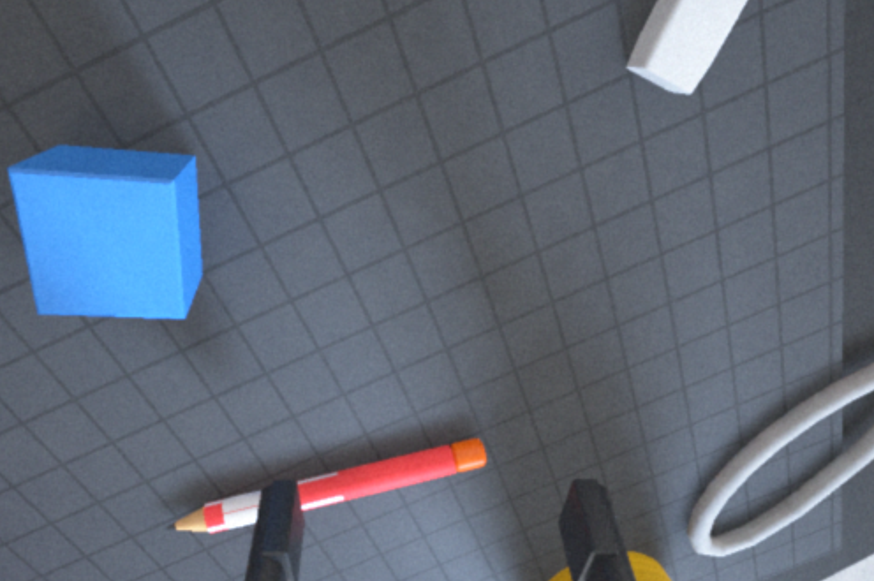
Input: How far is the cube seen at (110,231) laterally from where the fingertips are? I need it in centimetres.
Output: Left 5.9 centimetres
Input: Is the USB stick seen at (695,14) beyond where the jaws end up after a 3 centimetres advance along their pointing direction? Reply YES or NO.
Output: YES
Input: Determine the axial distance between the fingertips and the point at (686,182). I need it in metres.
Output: Approximately 0.056 metres
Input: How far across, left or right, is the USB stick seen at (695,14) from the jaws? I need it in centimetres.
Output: Right 5.1 centimetres
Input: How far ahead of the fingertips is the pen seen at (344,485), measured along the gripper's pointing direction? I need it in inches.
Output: Approximately 0.7 inches
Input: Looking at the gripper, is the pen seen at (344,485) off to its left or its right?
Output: Left
